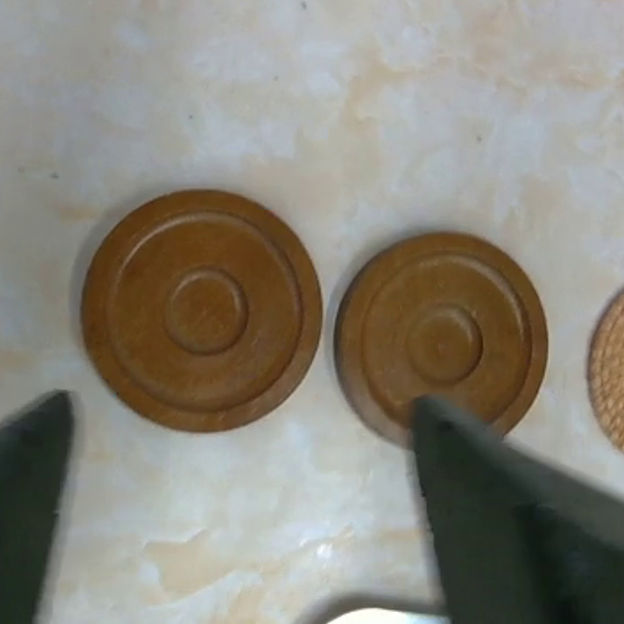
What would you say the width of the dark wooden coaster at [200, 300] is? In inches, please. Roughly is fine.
4 in
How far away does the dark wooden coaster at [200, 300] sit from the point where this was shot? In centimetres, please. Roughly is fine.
31 cm
